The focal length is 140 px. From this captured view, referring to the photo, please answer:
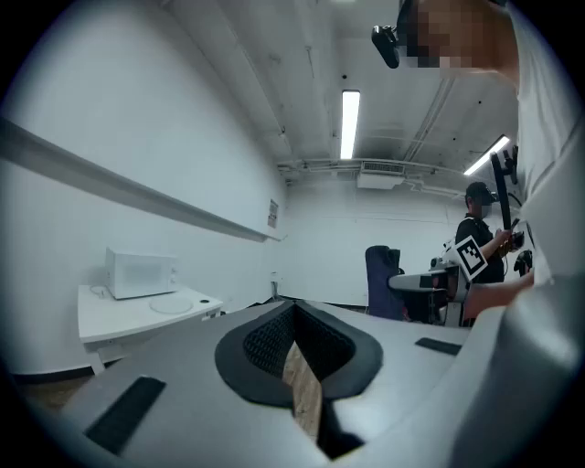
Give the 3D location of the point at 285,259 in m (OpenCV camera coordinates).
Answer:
(-0.193, 0.619, 3.352)

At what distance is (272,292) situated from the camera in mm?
3161

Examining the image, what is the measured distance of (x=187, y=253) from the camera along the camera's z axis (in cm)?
125.6

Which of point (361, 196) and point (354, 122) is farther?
point (361, 196)

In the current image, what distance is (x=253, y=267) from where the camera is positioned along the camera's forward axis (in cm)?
251.4

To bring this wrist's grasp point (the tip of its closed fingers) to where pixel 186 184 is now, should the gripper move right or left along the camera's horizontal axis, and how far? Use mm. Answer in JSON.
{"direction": "left", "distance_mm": 1002}

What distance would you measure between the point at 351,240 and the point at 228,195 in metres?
2.699

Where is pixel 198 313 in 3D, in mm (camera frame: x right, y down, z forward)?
(-532, 451, 622)

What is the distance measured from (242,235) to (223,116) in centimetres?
174.6

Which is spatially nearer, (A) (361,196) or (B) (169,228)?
(B) (169,228)

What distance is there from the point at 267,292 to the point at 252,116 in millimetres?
3435

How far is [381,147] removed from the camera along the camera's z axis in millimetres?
2294

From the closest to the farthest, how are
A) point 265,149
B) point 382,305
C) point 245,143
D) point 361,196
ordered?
point 382,305 < point 245,143 < point 265,149 < point 361,196

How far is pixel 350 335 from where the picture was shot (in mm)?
56

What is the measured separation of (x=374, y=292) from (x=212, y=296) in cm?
192.2

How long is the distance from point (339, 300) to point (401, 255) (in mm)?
1794

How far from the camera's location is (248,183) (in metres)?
2.002

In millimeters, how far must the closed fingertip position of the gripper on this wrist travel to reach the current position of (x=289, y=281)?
3306

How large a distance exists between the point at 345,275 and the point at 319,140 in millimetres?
2918

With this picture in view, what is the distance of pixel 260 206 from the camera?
2424 mm

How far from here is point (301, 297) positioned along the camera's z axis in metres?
3.092

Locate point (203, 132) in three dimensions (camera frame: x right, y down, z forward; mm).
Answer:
(-953, -1083, 1107)

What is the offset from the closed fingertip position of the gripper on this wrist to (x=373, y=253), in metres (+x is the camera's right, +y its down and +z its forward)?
(0.140, -0.017, 0.124)

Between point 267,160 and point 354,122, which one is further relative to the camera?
point 267,160

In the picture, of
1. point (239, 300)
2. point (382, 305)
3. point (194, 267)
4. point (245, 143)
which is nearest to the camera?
point (382, 305)

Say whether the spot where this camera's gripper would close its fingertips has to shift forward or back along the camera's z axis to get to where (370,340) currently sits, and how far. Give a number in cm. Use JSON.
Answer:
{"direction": "back", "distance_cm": 5.8}

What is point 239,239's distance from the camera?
6.998ft
